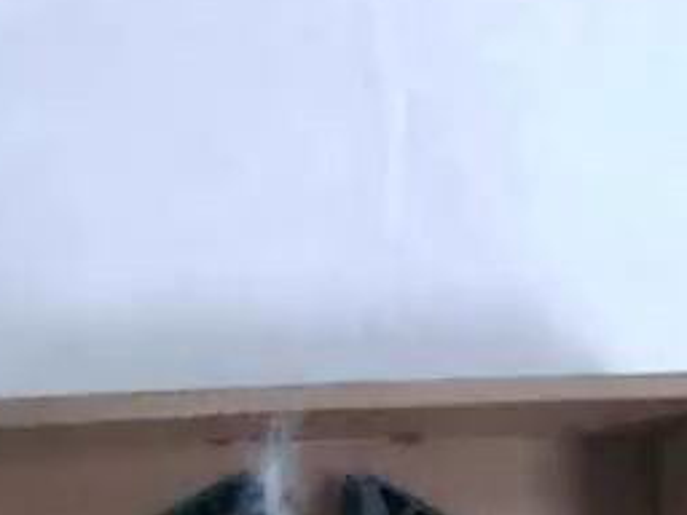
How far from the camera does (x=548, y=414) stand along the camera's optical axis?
223 mm

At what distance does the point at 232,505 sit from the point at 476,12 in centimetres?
17.5

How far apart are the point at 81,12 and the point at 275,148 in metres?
0.053

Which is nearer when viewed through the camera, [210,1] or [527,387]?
[527,387]

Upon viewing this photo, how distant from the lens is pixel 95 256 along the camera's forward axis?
0.866 ft

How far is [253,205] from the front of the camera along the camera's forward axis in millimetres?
266

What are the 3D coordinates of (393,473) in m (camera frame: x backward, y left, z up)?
(-0.256, -0.011, -0.046)

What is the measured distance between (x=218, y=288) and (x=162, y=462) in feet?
0.128

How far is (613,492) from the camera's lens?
0.836ft

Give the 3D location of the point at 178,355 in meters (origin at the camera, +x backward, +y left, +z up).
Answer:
(-0.260, 0.035, -0.021)

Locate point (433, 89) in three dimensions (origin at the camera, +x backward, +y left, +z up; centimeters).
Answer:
(-27.2, -2.0, 3.7)

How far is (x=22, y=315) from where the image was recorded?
261mm

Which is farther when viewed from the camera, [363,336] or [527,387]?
[363,336]

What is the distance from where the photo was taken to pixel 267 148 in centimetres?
26.9

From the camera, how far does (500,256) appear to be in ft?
0.869

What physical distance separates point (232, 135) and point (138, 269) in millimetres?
36

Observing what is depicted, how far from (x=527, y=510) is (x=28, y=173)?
130mm

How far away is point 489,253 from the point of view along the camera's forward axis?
0.265 meters

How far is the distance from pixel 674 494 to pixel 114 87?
0.487ft

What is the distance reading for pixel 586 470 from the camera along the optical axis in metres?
0.256
